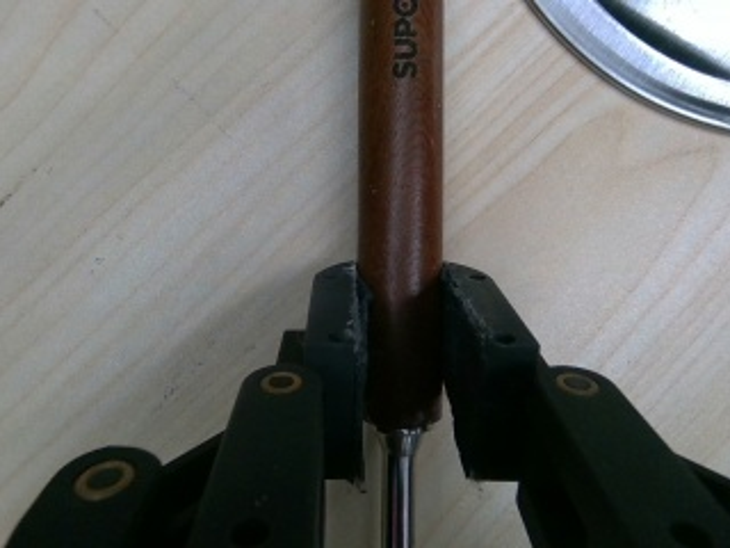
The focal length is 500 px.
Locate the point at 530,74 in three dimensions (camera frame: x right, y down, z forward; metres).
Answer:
(0.040, -0.048, 0.119)

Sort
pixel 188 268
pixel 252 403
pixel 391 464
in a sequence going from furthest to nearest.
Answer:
pixel 188 268, pixel 391 464, pixel 252 403

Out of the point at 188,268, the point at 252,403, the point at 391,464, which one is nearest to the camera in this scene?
the point at 252,403

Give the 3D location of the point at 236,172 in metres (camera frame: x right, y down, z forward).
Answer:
(-0.031, -0.024, 0.117)

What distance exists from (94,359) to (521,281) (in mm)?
102

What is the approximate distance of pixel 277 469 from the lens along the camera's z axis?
0.183ft

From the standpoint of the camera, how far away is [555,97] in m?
0.12

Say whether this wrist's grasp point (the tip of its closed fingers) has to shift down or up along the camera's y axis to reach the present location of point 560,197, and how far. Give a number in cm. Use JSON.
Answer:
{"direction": "up", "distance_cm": 2.6}

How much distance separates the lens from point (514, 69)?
0.390ft

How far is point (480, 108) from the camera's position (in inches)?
4.66

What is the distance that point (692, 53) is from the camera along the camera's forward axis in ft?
0.39

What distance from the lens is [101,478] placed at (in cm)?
5.8

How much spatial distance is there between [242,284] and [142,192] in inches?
1.27

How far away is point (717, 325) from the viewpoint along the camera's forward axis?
4.63 inches

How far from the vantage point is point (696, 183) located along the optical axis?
0.389 ft

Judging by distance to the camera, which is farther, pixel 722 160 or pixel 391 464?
pixel 722 160

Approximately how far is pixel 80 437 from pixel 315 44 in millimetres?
108

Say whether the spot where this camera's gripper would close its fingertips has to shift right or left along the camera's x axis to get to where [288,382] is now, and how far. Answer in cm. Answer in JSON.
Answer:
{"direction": "left", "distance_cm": 1.9}

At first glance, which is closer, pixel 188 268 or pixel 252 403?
pixel 252 403

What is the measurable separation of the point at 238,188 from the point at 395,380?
2.35 inches

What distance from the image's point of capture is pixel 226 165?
117 millimetres

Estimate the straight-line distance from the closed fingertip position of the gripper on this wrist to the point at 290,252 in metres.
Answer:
0.03

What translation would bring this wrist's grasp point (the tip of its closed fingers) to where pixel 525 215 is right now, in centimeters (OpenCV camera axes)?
(3.0, -2.1, 0.4)

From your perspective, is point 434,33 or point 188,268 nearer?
point 434,33

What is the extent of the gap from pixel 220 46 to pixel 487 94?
0.213ft

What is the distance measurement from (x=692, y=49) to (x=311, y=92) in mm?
91

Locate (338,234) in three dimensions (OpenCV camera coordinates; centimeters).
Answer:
(-0.6, -0.9, 11.7)
